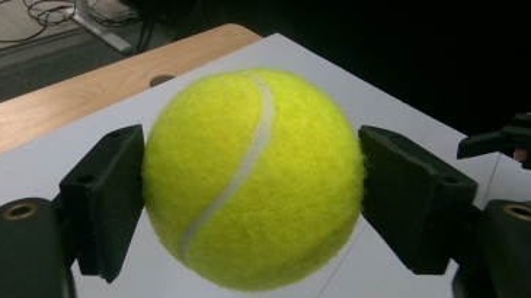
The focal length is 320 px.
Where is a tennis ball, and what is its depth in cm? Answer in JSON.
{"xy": [252, 178], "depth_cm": 6.8}
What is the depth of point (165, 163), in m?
0.077
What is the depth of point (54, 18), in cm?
178.7
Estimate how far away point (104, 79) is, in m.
0.436
